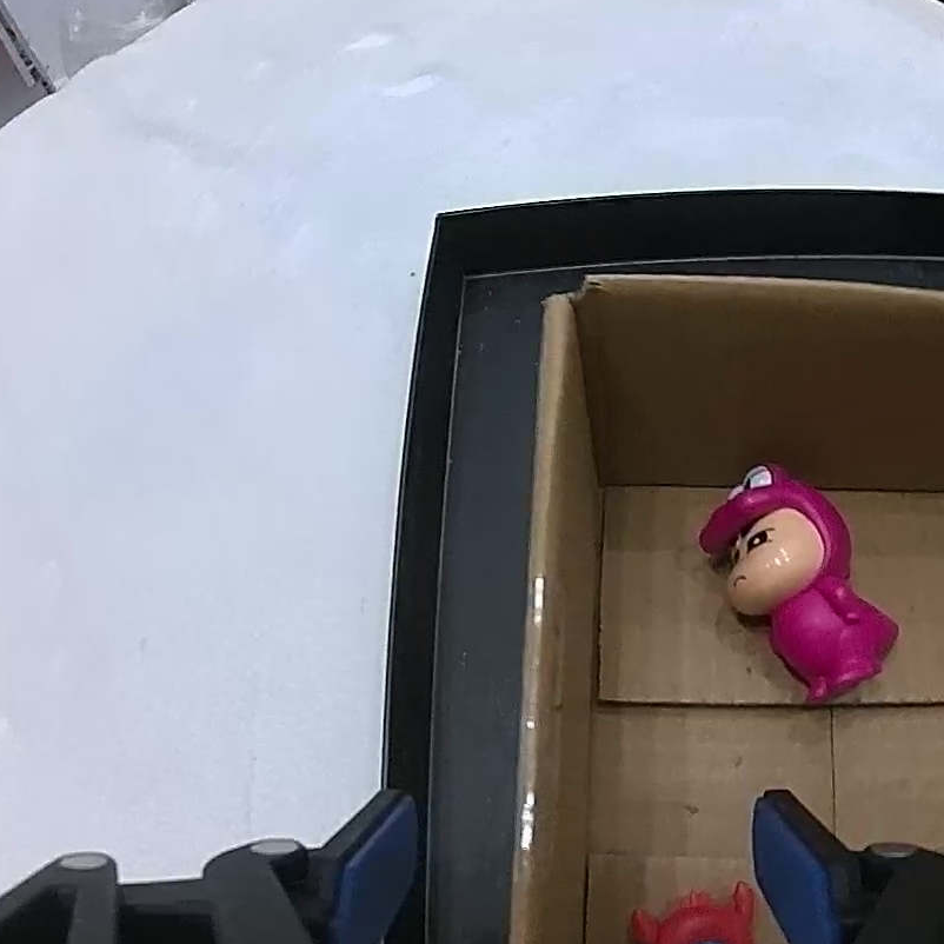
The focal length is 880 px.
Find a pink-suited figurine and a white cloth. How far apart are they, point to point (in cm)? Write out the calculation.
Pink-suited figurine: pixel (782, 534), depth ≈ 23.1 cm
White cloth: pixel (30, 556), depth ≈ 30.8 cm
Offset across the image ≈ 28.0 cm
Depth offset = 30.8 - 23.1 = 7.7 cm
Straight-line distance = √(offset across the image² + depth offset²) = √(28.0² + 7.7²) = 29.0 cm
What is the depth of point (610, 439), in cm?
24.9
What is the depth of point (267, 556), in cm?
29.5
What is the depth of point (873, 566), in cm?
26.1
